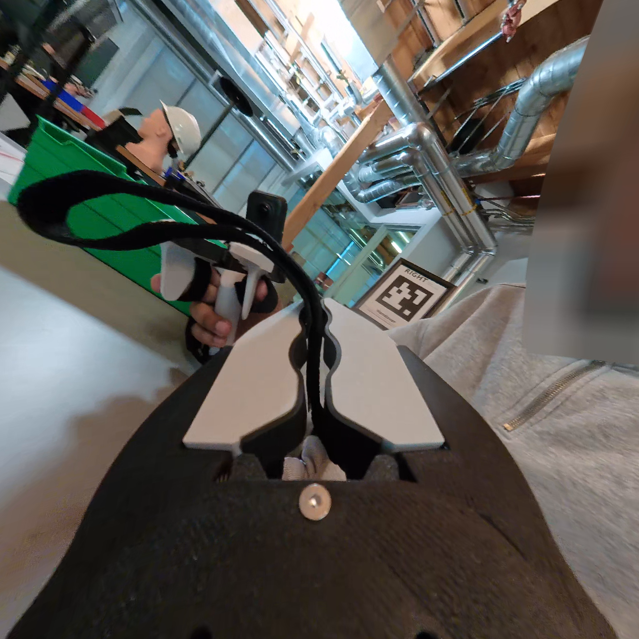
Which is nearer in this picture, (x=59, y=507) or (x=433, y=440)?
(x=433, y=440)

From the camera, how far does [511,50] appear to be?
2.248m

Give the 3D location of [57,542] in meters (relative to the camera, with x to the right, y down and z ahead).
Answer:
(-0.108, 0.092, 0.111)

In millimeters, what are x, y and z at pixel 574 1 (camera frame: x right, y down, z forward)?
(1710, -2135, 1800)

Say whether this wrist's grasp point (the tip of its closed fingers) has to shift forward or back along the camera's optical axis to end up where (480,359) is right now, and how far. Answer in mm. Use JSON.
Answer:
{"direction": "forward", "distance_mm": 207}

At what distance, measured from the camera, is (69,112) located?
8.522ft

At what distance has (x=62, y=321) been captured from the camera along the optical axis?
0.705 ft

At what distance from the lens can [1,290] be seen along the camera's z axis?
0.199 metres

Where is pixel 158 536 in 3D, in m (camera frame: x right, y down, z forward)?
(-0.027, 0.037, 0.046)

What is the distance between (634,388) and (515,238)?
3.533 m

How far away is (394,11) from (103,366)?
3.892m

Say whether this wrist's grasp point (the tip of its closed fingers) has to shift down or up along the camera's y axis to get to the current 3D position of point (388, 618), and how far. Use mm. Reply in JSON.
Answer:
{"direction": "down", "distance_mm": 51}

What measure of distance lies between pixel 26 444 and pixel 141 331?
0.162m

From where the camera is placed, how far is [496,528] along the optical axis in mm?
50

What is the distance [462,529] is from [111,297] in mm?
360

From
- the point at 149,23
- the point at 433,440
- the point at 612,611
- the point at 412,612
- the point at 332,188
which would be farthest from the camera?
the point at 149,23

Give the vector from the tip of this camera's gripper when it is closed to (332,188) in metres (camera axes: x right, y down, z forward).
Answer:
(0.143, -1.438, 2.810)

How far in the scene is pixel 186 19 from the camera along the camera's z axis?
3.918m

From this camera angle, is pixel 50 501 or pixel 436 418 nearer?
pixel 436 418

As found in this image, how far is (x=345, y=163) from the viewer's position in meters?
2.908

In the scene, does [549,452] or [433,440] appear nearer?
[433,440]

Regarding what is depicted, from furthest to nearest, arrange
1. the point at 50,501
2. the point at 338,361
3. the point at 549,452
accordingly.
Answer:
the point at 549,452
the point at 50,501
the point at 338,361

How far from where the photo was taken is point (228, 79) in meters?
2.642

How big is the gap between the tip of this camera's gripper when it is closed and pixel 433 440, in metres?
0.093

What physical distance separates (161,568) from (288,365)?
0.052 metres

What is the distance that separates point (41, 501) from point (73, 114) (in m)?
4.053

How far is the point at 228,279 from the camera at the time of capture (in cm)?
27.2
